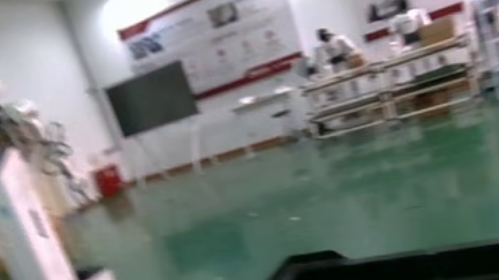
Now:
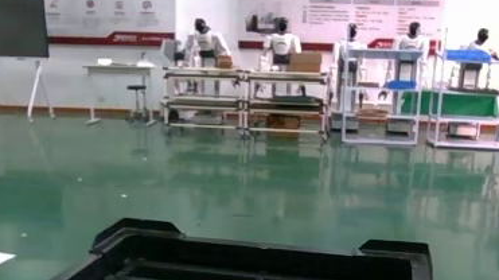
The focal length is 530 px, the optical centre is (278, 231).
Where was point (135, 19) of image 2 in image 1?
[263, 52]
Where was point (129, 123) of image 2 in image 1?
[283, 148]
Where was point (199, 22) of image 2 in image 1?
[321, 32]
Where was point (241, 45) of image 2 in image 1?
[367, 38]
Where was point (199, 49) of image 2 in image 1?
[328, 57]
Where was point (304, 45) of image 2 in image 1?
[431, 14]
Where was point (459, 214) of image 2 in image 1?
out of view
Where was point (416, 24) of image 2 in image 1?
out of view
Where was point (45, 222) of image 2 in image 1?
[233, 262]
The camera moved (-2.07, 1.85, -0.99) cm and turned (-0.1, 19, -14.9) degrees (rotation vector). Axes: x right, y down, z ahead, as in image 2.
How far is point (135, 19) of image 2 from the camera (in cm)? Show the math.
In image 1: (263, 52)
Lens distortion: small
Corrected for the turn = (263, 52) rotated by (0.1, -19, 14.9) degrees = (132, 20)
Disparity in x = 132 - 135 = -3 px, too small to triangulate
Depth: about 648.6 cm
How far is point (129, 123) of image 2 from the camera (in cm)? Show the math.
In image 1: (283, 148)
Lens distortion: small
Corrected for the turn = (283, 148) rotated by (0.1, -19, 14.9) degrees = (126, 124)
Disparity in x = 126 - 129 = -3 px, too small to triangulate
Depth: about 651.0 cm
